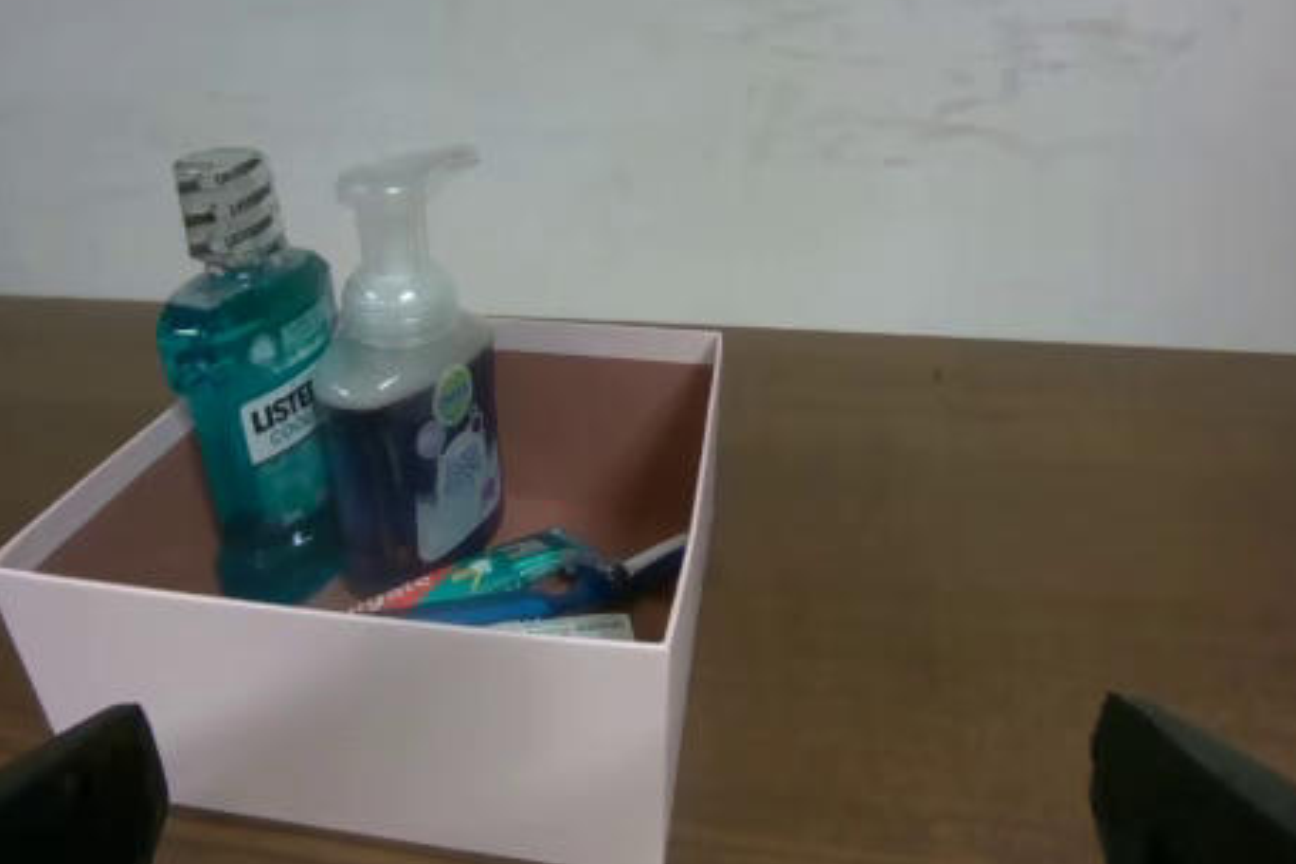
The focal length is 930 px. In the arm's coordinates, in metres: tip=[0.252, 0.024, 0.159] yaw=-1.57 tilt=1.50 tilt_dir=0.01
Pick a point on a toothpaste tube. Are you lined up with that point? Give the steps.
Toothpaste tube: at (513, 584)
Going straight down, the gripper lands: below the picture
Error right in the picture ≈ -0.039 m
Error up in the picture ≈ 0.225 m
Picture right, in the arm's axes = (cos(yaw), sin(yaw)) = (cos(-1.57), sin(-1.57)) = (0.001, -1.000)
Picture up, in the arm's axes = (-sin(yaw), cos(yaw)) = (1.000, 0.001)
Move = error right · picture right + error up · picture up = -0.039 · (0.001, -1.000) + 0.225 · (1.000, 0.001) = (0.225, 0.039) m
New position = tip + move = (0.252, 0.024) + (0.225, 0.039) = (0.477, 0.063) m
Length of the move = √(0.225² + 0.039²) = 0.228 m
Lined up (within 0.02 m)? 0.228 ≥ 0.02, so no
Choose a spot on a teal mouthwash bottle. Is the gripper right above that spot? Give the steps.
Teal mouthwash bottle: at (257, 393)
Going straight down, the gripper lands: below the picture
Error right in the picture ≈ -0.126 m
Error up in the picture ≈ 0.223 m
Picture right, in the arm's axes = (cos(yaw), sin(yaw)) = (cos(-1.57), sin(-1.57)) = (0.001, -1.000)
Picture up, in the arm's axes = (-sin(yaw), cos(yaw)) = (1.000, 0.001)
Move = error right · picture right + error up · picture up = -0.126 · (0.001, -1.000) + 0.223 · (1.000, 0.001) = (0.223, 0.126) m
New position = tip + move = (0.252, 0.024) + (0.223, 0.126) = (0.475, 0.150) m
Length of the move = √(0.223² + 0.126²) = 0.256 m
Lined up (within 0.02 m)? 0.256 ≥ 0.02, so no
